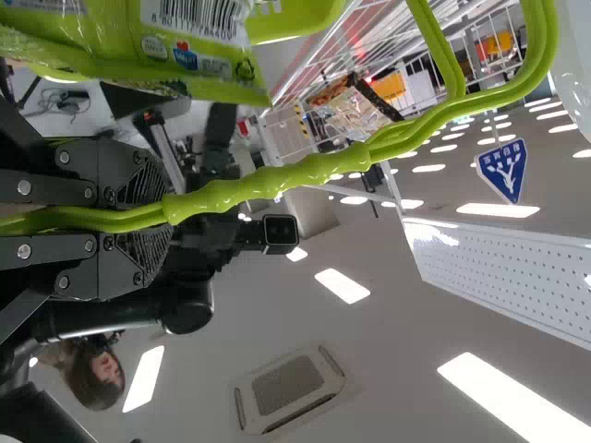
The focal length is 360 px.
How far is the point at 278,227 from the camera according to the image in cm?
43.8

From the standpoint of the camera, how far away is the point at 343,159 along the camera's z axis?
14.6 centimetres

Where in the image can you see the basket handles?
(267, 182)

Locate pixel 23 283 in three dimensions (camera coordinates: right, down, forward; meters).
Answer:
(-0.088, 0.021, 0.117)

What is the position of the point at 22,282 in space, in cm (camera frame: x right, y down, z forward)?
(-8.8, 2.1, 11.6)

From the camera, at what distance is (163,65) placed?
0.706 ft

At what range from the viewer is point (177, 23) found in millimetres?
212

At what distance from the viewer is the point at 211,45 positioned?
0.726 ft

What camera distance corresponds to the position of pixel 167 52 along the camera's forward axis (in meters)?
0.215

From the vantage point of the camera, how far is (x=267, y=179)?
0.149m

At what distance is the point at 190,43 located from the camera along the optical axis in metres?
0.217
